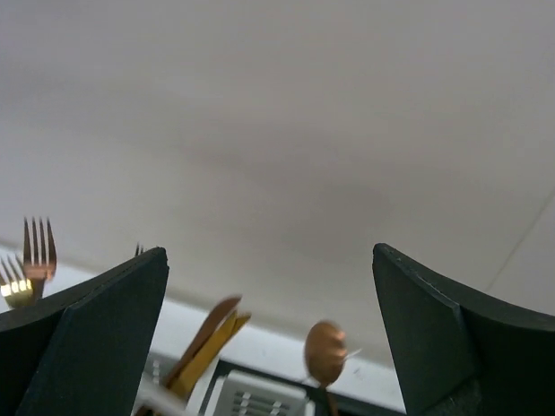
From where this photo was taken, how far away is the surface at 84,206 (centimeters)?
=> 48.6 centimeters
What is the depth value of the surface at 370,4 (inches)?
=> 12.3 inches
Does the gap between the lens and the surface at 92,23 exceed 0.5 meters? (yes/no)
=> no
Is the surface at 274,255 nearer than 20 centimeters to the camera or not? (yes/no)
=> no
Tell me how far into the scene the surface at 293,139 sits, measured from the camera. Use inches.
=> 15.1 inches
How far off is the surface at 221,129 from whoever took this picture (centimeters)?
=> 39.4 centimeters
